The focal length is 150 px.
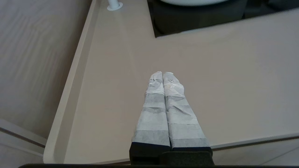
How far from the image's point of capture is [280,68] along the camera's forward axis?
278 mm

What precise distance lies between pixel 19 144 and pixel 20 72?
0.12m

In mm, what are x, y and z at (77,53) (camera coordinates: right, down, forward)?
(-165, -74, 344)

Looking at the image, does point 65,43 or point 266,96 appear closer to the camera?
point 266,96

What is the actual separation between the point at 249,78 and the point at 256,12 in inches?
8.52

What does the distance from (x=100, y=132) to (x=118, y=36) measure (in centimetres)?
25.5

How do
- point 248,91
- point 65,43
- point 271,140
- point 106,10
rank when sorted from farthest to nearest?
1. point 106,10
2. point 65,43
3. point 248,91
4. point 271,140

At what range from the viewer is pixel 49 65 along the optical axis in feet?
1.06

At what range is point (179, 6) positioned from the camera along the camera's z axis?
0.45 meters

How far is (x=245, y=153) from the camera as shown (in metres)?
0.22

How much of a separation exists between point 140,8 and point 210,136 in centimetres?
43.0

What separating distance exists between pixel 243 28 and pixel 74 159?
1.430 ft

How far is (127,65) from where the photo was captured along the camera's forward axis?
0.34 metres

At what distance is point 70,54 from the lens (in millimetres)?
396

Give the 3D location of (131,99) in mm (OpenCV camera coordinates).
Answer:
(-34, 24, 284)

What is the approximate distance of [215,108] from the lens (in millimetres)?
251

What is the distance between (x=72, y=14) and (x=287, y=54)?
536 millimetres

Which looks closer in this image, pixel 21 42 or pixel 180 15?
pixel 21 42

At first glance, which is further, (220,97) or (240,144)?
(220,97)

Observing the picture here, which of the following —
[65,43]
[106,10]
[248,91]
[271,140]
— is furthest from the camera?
[106,10]

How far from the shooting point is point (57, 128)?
23.9 cm

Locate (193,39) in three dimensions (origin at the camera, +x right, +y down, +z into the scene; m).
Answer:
(0.101, -0.111, 0.359)

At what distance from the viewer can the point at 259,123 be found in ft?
0.74
